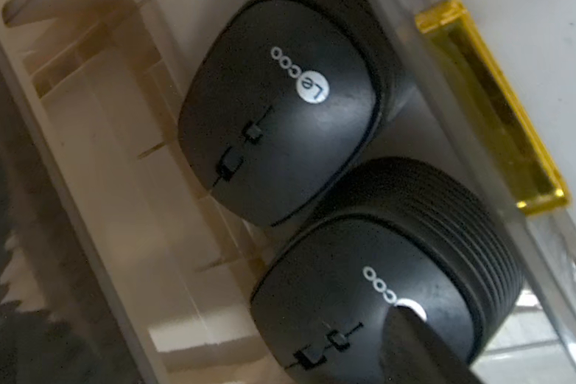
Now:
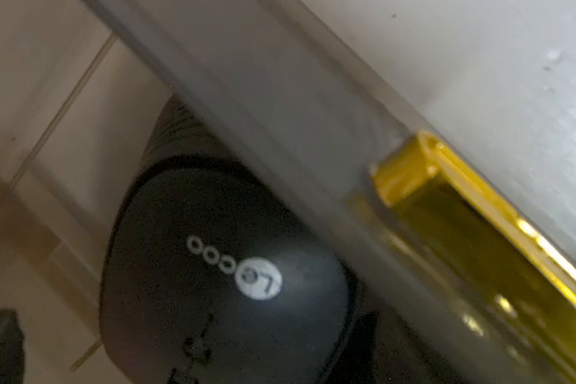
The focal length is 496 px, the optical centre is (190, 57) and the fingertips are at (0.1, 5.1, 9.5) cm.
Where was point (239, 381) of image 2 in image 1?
[272, 167]
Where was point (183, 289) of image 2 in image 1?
[256, 83]
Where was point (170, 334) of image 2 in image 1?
[236, 117]
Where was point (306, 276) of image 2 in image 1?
[346, 94]
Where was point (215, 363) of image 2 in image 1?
[261, 146]
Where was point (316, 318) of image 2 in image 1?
[344, 128]
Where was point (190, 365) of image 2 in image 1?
[243, 144]
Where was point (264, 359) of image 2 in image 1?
[296, 151]
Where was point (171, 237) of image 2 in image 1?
[260, 45]
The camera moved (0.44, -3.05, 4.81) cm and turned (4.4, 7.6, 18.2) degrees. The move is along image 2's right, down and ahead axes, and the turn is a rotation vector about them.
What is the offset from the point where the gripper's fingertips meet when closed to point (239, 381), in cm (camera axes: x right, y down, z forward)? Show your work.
Same point in image 1: (272, 167)
Lens distortion: small
Without the rotation = (272, 167) rotated by (-4.4, -7.6, -18.2) degrees = (244, 184)
Disparity in y = 184 - 381 = -197 px
Pixels from centre = 184 - 57 = 127 px
Depth = (focal length · move down - pixels from centre · move ahead) / disparity = (496 · (-3.05) - 127 · 4.81) / (-197) = (-1512.8 - 610.87) / (-197) = -2123.67 / (-197) = 10.8 cm
Right of the camera ≈ 1.0 cm
Down from the camera ≈ 6.6 cm
Offset = (right, down, depth) - fingertips = (1.0, 6.6, 10.8) - (0.1, 5.1, 9.5) = (0.9, 1.5, 1.3) cm
Between the fingers? no
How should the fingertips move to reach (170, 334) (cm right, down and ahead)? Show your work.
Same point in image 1: (236, 117)
Lens distortion: small
Without the rotation = (236, 117) rotated by (-4.4, -7.6, -18.2) degrees = (194, 148)
Disparity in y = 148 - 334 = -186 px
Pixels from centre = 148 - 57 = 91 px
Depth = (focal length · move down - pixels from centre · move ahead) / disparity = (496 · (-3.05) - 91 · 4.81) / (-186) = (-1512.8 - 437.71) / (-186) = -1950.51 / (-186) = 10.5 cm
Right of the camera ≈ -0.4 cm
Down from the camera ≈ 5.5 cm
Offset = (right, down, depth) - fingertips = (-0.4, 5.5, 10.5) - (0.1, 5.1, 9.5) = (-0.5, 0.4, 1.0) cm
Between the fingers? maybe
